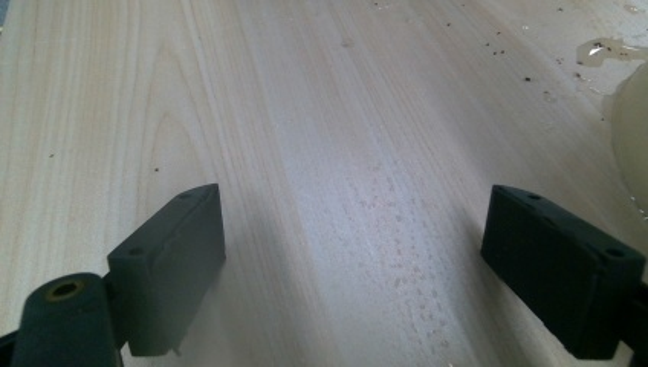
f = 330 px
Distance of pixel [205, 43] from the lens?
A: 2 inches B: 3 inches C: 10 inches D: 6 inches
D
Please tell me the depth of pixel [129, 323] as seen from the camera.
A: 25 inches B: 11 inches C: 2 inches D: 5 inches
C
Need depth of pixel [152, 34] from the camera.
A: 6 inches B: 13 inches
A
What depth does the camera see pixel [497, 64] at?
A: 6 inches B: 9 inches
A
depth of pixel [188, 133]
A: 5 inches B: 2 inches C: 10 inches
A
